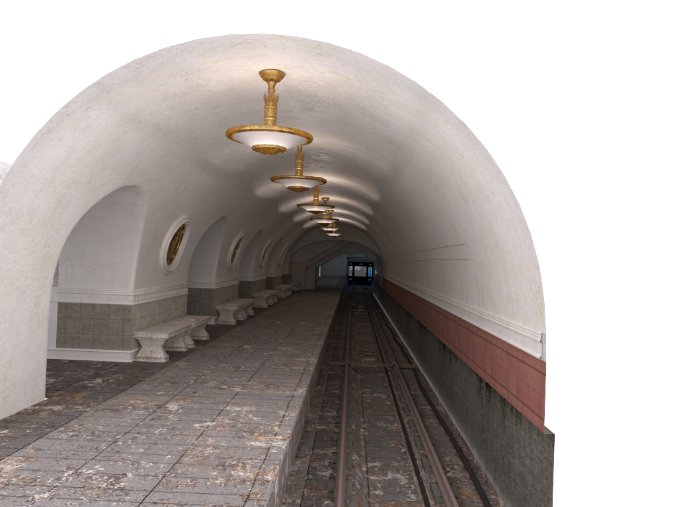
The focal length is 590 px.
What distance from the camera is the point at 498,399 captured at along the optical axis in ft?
24.9

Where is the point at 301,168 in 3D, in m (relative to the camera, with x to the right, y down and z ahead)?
(-0.65, -1.51, 10.40)

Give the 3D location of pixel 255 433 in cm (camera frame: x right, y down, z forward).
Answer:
(-87, 190, 618)

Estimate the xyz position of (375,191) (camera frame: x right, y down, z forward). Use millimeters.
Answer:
(906, -1543, 14484)

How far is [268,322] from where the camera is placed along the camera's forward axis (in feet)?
55.6

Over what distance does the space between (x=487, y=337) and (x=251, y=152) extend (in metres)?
5.60

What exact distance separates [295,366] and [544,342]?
17.9ft

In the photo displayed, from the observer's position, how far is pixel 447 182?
25.9ft

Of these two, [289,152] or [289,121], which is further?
[289,152]

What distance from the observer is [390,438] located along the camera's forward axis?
9976 mm

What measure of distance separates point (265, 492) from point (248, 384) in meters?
3.98

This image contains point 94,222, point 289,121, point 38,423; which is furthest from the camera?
point 94,222

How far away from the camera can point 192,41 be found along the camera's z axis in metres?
5.67

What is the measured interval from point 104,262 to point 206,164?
242 centimetres

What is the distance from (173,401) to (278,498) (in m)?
2.65

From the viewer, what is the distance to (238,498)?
450 cm

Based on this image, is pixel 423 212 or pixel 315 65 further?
pixel 423 212

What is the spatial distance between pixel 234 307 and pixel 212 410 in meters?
9.15

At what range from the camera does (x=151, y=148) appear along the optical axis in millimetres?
7988

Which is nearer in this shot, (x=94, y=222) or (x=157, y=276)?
(x=94, y=222)

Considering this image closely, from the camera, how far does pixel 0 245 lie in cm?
608

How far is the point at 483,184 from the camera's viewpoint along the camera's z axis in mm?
6382

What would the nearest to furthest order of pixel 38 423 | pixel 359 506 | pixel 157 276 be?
1. pixel 38 423
2. pixel 359 506
3. pixel 157 276
